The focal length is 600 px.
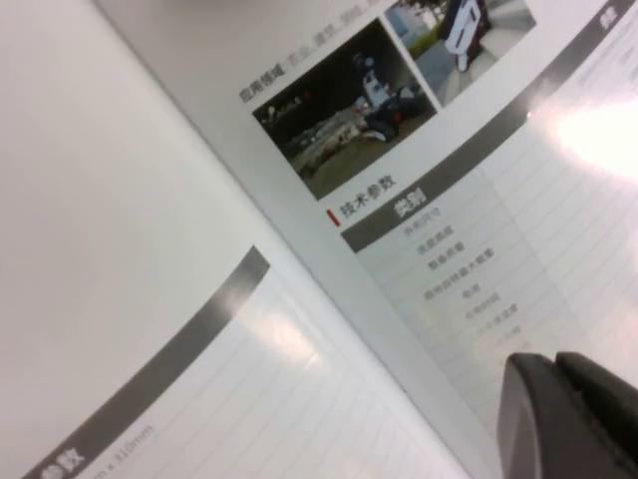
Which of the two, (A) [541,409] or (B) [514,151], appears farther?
(B) [514,151]

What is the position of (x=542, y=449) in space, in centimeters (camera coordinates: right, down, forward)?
(2.9, 2.6, 7.8)

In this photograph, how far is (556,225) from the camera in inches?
8.42

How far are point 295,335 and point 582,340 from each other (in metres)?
0.11

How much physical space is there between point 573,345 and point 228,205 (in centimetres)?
13.5

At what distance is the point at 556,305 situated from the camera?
21.6 cm

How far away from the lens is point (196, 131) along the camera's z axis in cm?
18.1

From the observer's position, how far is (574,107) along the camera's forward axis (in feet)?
0.70

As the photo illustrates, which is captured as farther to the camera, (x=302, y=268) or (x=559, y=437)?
(x=302, y=268)

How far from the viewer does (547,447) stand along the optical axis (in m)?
0.08

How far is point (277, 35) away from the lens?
0.582ft

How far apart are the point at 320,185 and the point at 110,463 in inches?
3.88

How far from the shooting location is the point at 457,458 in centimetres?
21.8

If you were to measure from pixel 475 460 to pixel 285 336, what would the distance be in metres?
0.10

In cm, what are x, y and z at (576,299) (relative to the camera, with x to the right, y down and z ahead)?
(9.5, 1.9, 22.0)

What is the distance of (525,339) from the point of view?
0.21 metres

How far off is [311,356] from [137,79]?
0.312 feet

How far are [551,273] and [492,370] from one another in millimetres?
40

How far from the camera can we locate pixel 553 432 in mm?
82

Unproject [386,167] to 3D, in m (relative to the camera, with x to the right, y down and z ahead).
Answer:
(0.023, -0.025, 0.190)

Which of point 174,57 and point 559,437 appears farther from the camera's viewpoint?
point 174,57
